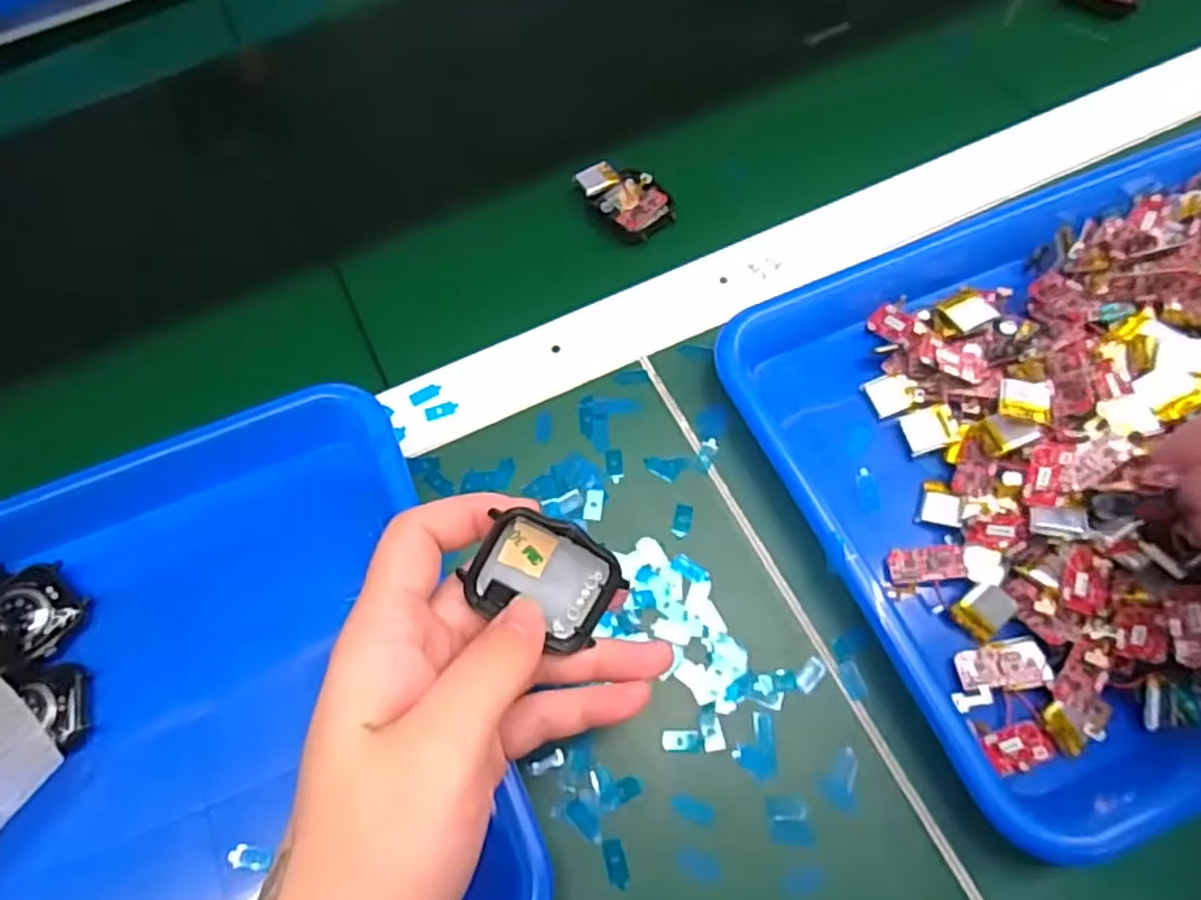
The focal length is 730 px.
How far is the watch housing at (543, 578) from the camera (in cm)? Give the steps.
Endpoints: (480, 544), (606, 612)
Actual span ~ 4.6 cm
Apparent span = sqrt((606 - 480)**2 + (612 - 544)**2) = 143 px
Distance = focal length * actual span / apparent span = 730 * 4.6 / 143 = 23.5 cm
